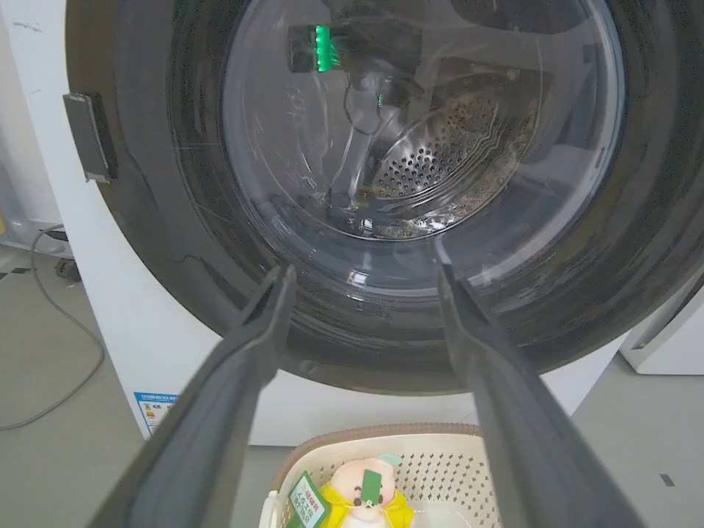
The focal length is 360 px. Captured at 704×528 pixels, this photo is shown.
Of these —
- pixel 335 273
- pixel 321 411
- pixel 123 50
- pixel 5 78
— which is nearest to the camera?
pixel 123 50

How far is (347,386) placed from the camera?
37.9 centimetres

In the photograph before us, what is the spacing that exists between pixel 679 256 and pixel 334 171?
311 millimetres

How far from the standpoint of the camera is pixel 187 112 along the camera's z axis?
0.271 meters

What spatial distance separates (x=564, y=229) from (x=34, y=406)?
2.637 ft

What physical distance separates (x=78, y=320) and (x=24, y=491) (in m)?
0.348

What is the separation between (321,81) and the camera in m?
0.294

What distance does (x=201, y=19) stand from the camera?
9.37 inches

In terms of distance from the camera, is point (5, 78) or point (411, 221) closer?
point (411, 221)

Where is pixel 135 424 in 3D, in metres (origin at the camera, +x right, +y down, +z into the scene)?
(-0.339, 0.252, 0.573)

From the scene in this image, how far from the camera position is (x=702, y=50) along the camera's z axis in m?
0.207

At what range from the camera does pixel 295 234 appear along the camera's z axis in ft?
1.166

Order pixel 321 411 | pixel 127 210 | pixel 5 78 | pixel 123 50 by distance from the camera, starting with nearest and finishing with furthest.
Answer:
pixel 123 50 < pixel 127 210 < pixel 321 411 < pixel 5 78

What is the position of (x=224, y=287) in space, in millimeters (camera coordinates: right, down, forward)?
(-113, 21, 324)

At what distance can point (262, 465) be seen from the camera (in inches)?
20.64

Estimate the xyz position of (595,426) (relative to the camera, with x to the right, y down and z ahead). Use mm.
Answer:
(440, 297, 620)

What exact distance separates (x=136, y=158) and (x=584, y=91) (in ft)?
1.166

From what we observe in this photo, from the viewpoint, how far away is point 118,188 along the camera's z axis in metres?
0.274

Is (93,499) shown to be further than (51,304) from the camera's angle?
No

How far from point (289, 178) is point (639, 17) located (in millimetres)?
293

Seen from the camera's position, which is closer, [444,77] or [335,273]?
[444,77]

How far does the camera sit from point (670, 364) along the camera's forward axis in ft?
2.275

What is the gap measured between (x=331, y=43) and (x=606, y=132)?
23.5 centimetres
